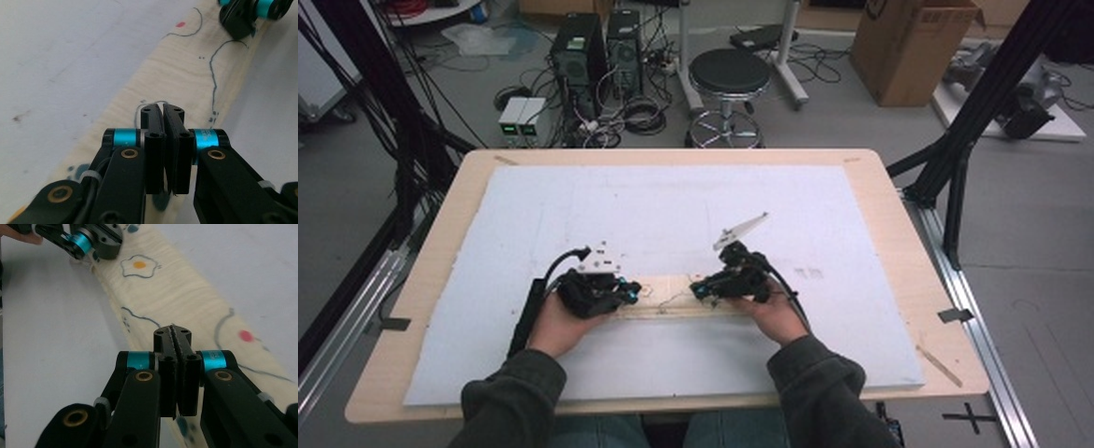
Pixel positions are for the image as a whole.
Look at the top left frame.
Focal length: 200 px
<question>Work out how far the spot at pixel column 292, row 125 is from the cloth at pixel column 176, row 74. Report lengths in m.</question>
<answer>0.101 metres</answer>
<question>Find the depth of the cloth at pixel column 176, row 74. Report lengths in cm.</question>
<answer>13.7 centimetres</answer>
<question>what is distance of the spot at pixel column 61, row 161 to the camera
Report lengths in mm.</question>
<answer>125 millimetres</answer>
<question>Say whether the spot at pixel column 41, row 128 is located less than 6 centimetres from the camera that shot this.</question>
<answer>No</answer>
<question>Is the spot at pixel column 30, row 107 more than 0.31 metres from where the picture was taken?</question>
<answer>No</answer>
